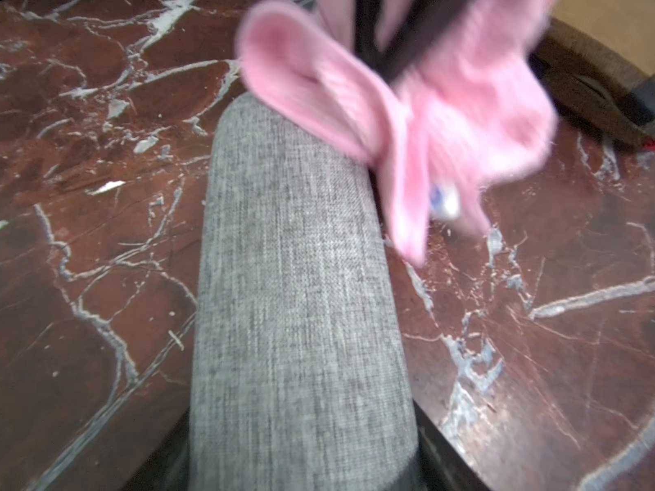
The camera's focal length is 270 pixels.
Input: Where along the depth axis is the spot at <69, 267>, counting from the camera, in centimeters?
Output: 10.8 centimeters
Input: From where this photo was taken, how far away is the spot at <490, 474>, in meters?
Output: 0.102 meters
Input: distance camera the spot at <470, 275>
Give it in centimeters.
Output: 13.0 centimeters
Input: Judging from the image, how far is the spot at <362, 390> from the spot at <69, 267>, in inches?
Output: 5.0 inches
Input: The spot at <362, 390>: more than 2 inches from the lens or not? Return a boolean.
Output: true
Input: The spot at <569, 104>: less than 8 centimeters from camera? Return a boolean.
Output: false
